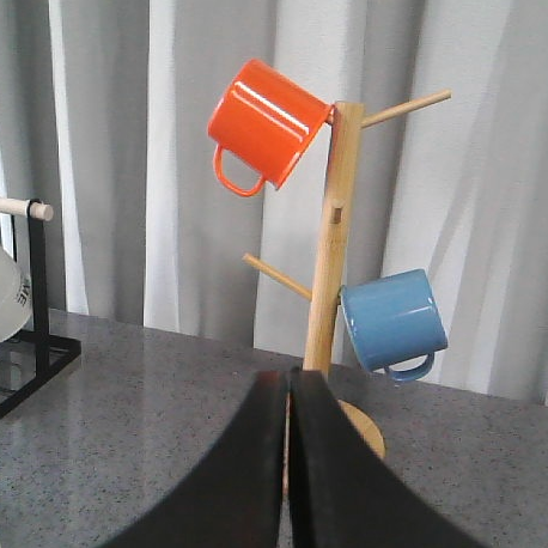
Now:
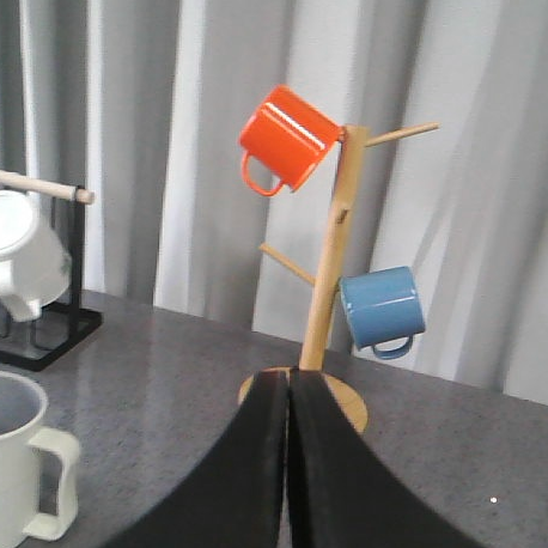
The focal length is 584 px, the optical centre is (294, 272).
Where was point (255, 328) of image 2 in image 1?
[256, 344]
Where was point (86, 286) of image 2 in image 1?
[69, 308]
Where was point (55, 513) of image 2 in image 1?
out of view
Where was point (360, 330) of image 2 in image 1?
[367, 352]
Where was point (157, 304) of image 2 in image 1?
[146, 324]
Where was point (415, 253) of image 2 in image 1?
[433, 251]
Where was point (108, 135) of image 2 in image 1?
[77, 139]
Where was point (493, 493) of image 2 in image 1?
[541, 543]
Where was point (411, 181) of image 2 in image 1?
[421, 167]
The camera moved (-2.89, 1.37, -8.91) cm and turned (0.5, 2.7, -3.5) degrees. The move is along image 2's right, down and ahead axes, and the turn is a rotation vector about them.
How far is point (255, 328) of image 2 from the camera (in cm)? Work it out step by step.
In image 1: (256, 344)
Lens distortion: small
With the camera's turn undone = (256, 344) rotated by (-0.5, -2.7, 3.5) degrees = (224, 346)
Parallax in x = 224 - 255 = -31 px
Pixels from centre = 224 - 294 = -70 px
Depth = (focal length * move right - pixels from centre * move ahead) / parallax = (584 * (-2.89) - (-70) * (-8.91)) / (-31) = (-1687.76 - 623.7) / (-31) = -2311.46 / (-31) = 74.6 cm
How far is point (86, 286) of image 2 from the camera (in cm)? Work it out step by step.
In image 1: (69, 308)
Lens distortion: small
With the camera's turn undone = (69, 308) rotated by (-0.5, -2.7, 3.5) degrees = (35, 299)
Parallax in x = 35 - 86 = -51 px
Pixels from centre = 35 - 294 = -259 px
Depth = (focal length * move right - pixels from centre * move ahead) / parallax = (584 * (-2.89) - (-259) * (-8.91)) / (-51) = (-1687.76 - 2307.69) / (-51) = -3995.45 / (-51) = 78.3 cm
